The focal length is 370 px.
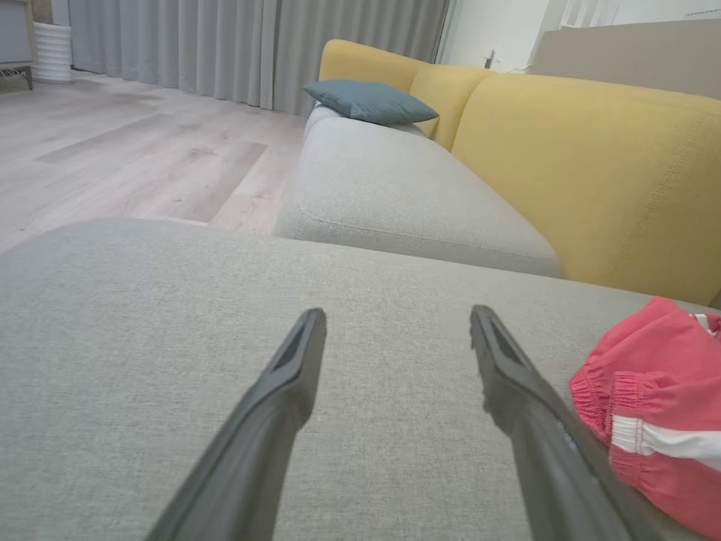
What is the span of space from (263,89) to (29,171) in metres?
2.502

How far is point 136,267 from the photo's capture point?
34.6cm

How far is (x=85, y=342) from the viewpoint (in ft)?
0.843

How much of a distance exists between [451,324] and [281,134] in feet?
8.670

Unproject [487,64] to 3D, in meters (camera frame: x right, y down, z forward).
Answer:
(0.756, -1.233, 2.162)

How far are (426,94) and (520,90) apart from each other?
3.796ft

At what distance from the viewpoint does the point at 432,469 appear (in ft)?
0.685

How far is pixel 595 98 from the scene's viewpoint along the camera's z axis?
787 mm

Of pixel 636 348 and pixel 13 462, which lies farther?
pixel 636 348

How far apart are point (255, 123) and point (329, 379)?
116.44 inches

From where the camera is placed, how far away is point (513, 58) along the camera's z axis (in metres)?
1.844

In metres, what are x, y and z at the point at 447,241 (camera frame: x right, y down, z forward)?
(0.156, -0.052, 0.650)

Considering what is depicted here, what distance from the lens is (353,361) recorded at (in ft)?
0.895

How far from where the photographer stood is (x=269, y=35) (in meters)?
3.284

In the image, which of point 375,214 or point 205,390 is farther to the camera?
point 375,214

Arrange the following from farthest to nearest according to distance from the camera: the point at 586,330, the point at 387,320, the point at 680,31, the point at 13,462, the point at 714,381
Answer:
1. the point at 680,31
2. the point at 586,330
3. the point at 387,320
4. the point at 714,381
5. the point at 13,462

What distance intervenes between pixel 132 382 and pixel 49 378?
4.7 centimetres

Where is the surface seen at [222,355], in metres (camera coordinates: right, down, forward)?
(-0.095, 0.059, 0.261)

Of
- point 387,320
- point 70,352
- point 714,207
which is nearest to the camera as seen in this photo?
point 70,352

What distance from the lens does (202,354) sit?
10.26 inches

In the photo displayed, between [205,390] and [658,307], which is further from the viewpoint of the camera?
[658,307]

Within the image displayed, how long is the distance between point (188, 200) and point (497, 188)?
3.566 feet

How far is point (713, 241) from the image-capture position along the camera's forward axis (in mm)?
604
